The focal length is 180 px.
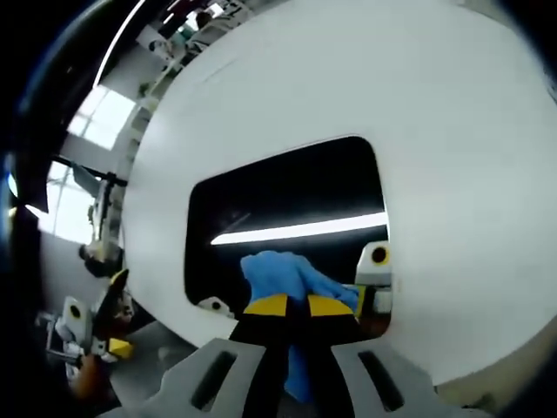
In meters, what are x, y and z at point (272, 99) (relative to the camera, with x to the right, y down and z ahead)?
(-0.020, -0.147, 0.206)

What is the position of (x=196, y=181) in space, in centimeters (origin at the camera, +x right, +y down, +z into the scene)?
(-13.4, -4.5, 24.1)

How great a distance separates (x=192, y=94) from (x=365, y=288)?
57.1 centimetres

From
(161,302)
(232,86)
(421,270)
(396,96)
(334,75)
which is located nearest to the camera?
(421,270)

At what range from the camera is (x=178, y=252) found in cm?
22.9

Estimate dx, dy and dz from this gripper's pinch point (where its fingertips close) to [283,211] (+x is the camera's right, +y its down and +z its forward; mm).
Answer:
(-15, -56, 28)

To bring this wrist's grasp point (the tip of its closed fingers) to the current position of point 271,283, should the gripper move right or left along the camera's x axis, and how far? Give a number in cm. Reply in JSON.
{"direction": "left", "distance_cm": 2.2}

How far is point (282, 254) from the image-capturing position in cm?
12.3

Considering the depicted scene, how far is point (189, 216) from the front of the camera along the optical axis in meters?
0.224

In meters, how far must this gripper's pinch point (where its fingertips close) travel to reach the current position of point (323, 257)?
0.027

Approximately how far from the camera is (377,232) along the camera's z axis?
11.6cm

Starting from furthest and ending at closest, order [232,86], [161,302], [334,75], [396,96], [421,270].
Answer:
[232,86] > [161,302] > [334,75] > [396,96] > [421,270]

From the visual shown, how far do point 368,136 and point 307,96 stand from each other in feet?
0.307

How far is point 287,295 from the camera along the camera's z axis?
0.107 metres

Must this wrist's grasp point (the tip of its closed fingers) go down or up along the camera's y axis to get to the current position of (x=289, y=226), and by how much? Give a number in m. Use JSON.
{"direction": "up", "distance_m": 0.044}

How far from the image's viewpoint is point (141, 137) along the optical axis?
3083 millimetres

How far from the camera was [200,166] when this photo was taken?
0.246 m

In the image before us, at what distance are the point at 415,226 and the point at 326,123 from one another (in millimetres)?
123

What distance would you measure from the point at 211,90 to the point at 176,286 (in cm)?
40.0

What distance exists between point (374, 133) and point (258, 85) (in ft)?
0.665

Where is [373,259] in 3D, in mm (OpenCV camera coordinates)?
(58, 32, 113)

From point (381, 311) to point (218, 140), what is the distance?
0.276 metres

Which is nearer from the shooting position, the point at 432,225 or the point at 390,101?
the point at 432,225

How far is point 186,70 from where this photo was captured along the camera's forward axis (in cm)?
62.9

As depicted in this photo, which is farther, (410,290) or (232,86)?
(232,86)

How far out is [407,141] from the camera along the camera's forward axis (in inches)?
4.78

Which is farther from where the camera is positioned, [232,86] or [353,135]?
[232,86]
